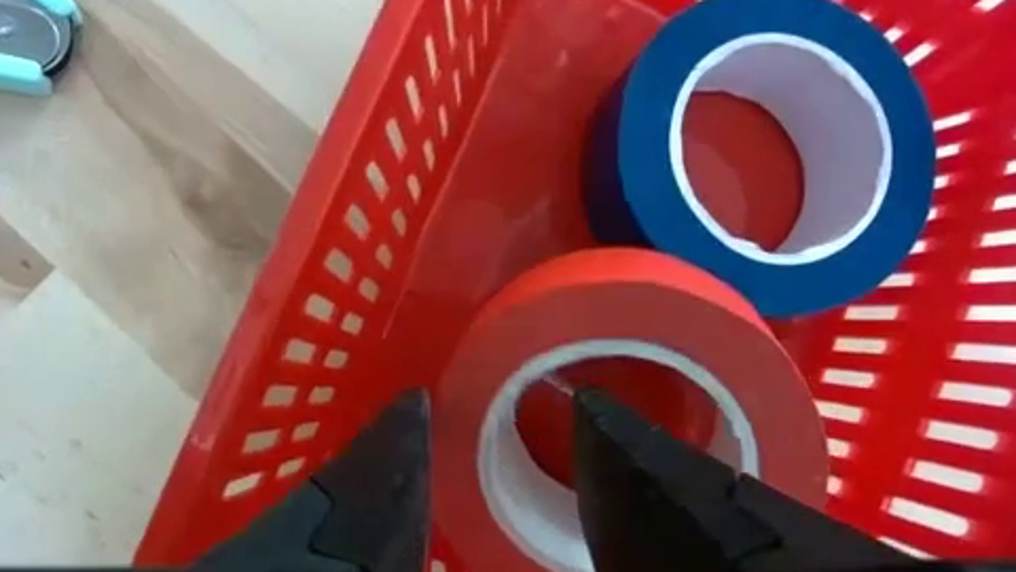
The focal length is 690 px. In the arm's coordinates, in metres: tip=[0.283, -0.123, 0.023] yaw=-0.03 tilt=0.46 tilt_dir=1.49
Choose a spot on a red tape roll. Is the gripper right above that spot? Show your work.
Red tape roll: at (633, 310)
Where the gripper would land: (518, 429)
Offset right in the picture ≈ 0.016 m
Offset up in the picture ≈ 0.019 m
Picture right, in the arm's axes = (cos(yaw), sin(yaw)) = (cos(-0.03), sin(-0.03)) = (1.000, -0.030)
Picture up, in the arm's axes = (-sin(yaw), cos(yaw)) = (0.030, 1.000)
Move = offset right · picture right + offset up · picture up = 0.016 · (1.000, -0.030) + 0.019 · (0.030, 1.000) = (0.017, 0.019) m
Goal = tip + move = (0.283, -0.123) + (0.017, 0.019) = (0.300, -0.104) m
Length of the move = √(0.017² + 0.019²) = 0.025 m
Lined up (within 0.02 m)? 0.025 ≥ 0.02, so no
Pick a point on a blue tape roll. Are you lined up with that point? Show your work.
Blue tape roll: at (771, 143)
Where the gripper would land: (518, 429)
Offset right in the picture ≈ 0.059 m
Offset up in the picture ≈ 0.059 m
Picture right, in the arm's axes = (cos(yaw), sin(yaw)) = (cos(-0.03), sin(-0.03)) = (1.000, -0.030)
Picture up, in the arm's axes = (-sin(yaw), cos(yaw)) = (0.030, 1.000)
Move = offset right · picture right + offset up · picture up = 0.059 · (1.000, -0.030) + 0.059 · (0.030, 1.000) = (0.061, 0.057) m
Goal = tip + move = (0.283, -0.123) + (0.061, 0.057) = (0.344, -0.066) m
Length of the move = √(0.061² + 0.057²) = 0.083 m
Lined up (within 0.02 m)? 0.083 ≥ 0.02, so no
